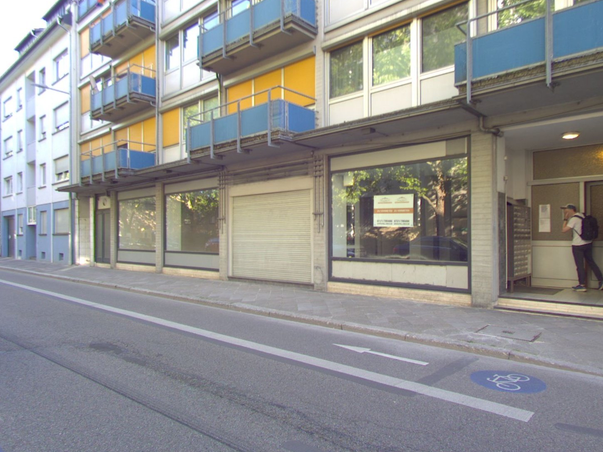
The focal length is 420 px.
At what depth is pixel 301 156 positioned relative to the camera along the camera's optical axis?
10946 millimetres

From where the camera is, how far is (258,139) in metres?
10.1

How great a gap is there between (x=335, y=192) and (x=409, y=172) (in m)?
1.90

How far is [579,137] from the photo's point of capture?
28.3 ft

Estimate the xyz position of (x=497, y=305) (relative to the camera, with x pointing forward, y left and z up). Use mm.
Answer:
(7725, -3680, -1439)

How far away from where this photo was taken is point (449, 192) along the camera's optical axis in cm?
1581

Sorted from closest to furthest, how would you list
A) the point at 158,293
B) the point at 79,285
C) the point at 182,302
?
the point at 182,302
the point at 158,293
the point at 79,285

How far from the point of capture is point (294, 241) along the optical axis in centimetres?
1122

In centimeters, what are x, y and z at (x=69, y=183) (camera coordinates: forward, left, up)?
(2190, 1213, 216)

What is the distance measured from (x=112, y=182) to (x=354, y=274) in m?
11.1

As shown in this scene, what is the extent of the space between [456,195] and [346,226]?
734 cm

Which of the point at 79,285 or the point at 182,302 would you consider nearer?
the point at 182,302

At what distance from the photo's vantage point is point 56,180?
23880mm

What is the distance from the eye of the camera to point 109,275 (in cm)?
1640

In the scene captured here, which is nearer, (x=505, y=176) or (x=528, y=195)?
(x=505, y=176)

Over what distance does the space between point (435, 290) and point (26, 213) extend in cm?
2813

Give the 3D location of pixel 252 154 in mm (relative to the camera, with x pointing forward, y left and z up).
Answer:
(11241, 1314, 1873)

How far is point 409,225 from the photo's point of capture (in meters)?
9.03

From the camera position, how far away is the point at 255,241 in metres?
12.3

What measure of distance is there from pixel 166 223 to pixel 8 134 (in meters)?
22.7

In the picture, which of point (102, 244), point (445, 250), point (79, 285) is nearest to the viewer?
point (79, 285)

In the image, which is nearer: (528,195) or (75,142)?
(528,195)

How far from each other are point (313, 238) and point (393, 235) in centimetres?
1047
